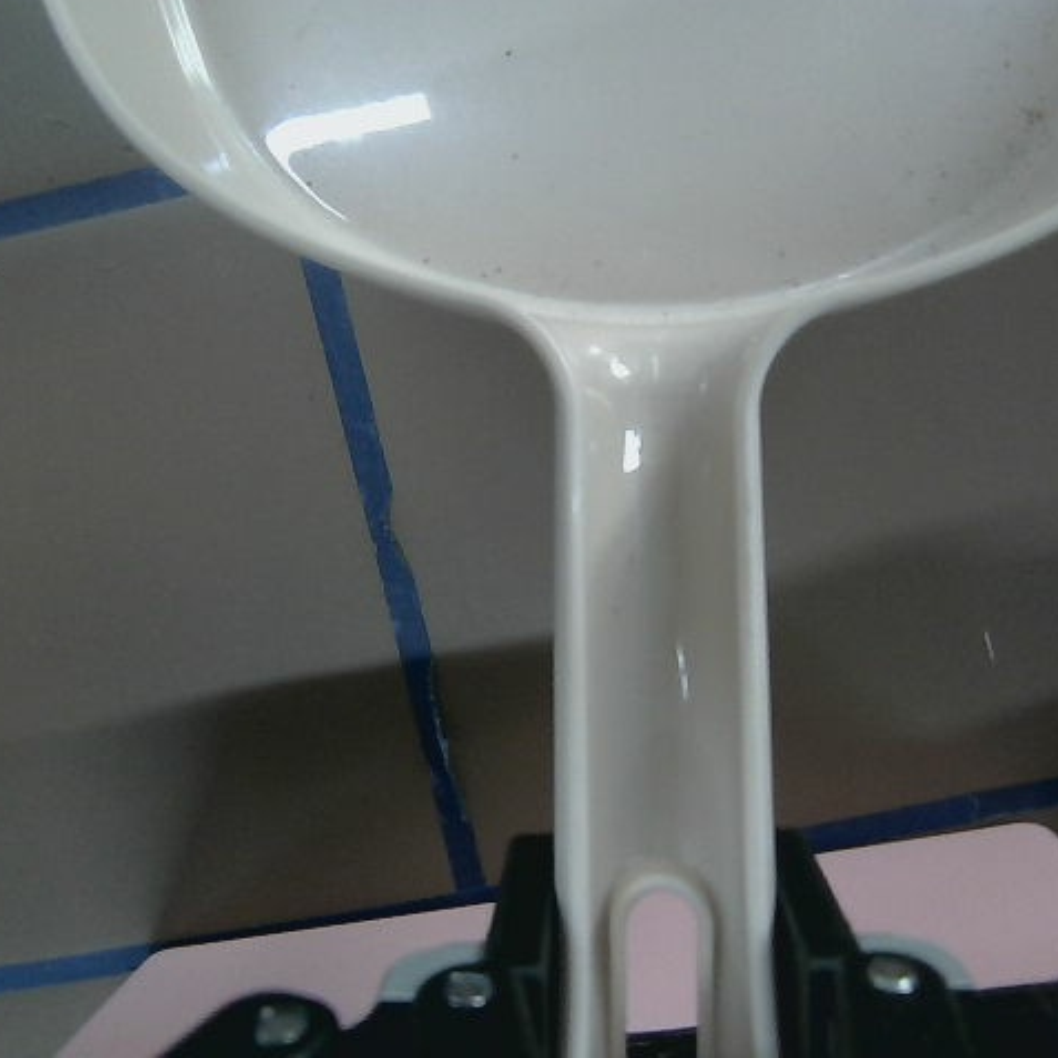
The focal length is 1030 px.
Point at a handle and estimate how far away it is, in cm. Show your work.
Position in the image: (664, 668)
Opposite edges: (557, 688), (766, 688)
Size in the image = 766 - 557 = 209 px
True size ≈ 2.9 cm
Distance from the camera = focal length × true size / size in the image = 1030 × 2.9 / 209 = 14.3 cm
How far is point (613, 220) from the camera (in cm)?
21.1
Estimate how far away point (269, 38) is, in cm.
21.0
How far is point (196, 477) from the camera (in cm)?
30.5
